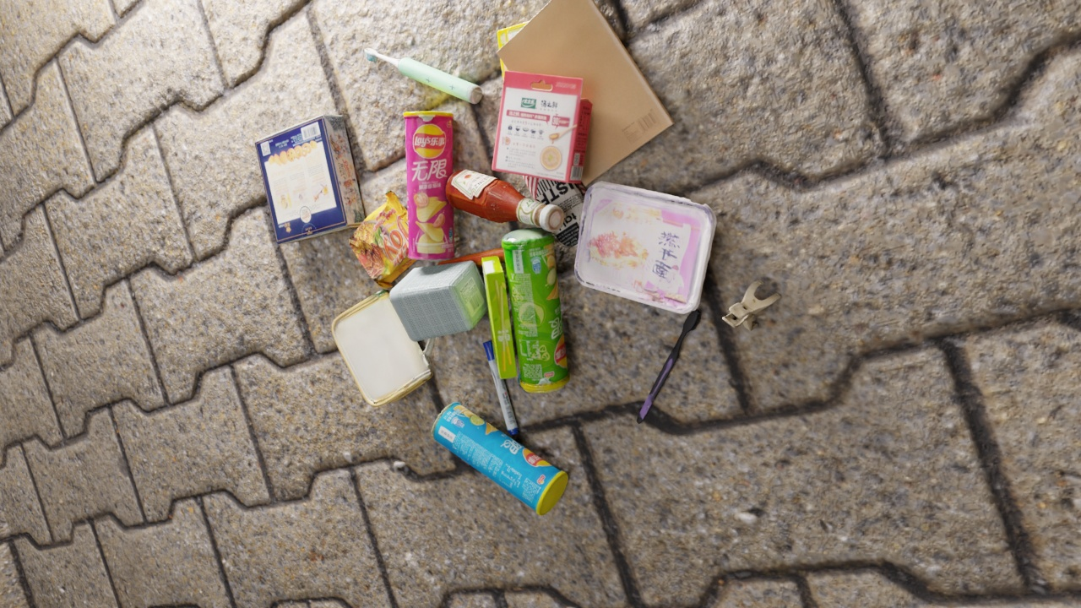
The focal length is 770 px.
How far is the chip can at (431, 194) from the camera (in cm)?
112.9
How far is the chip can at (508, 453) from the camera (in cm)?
115.7
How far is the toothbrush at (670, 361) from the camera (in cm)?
101.5
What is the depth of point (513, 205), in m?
1.017
